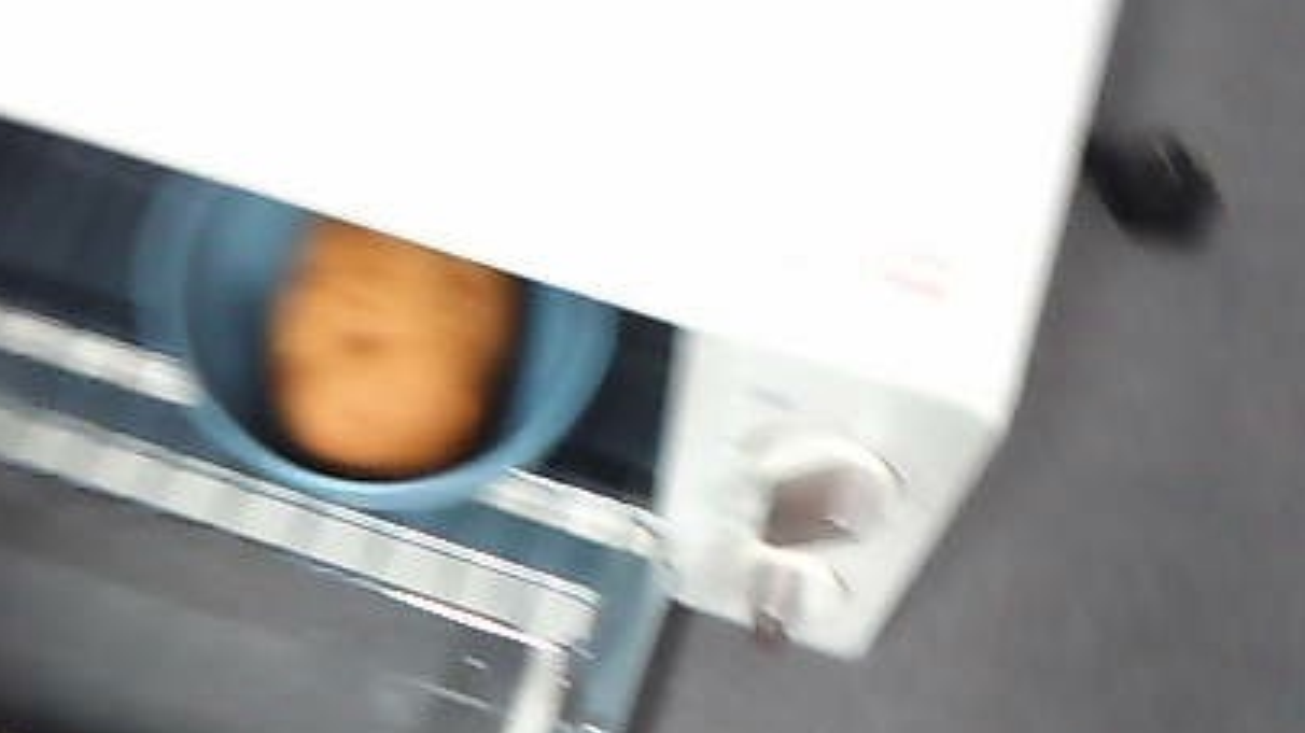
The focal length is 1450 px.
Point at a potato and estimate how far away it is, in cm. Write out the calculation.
Location: (382, 347)
Edge pixels: (268, 323), (493, 395)
Size in pixels = √((493 − 268)² + (395 − 323)²) = 236 px
True size ≈ 6.6 cm
Depth = focal length × true size / size in pixels = 1450 × 6.6 / 236 = 40.6 cm
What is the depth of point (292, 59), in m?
0.328
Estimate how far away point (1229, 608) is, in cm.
51.7
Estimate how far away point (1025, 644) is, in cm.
50.8
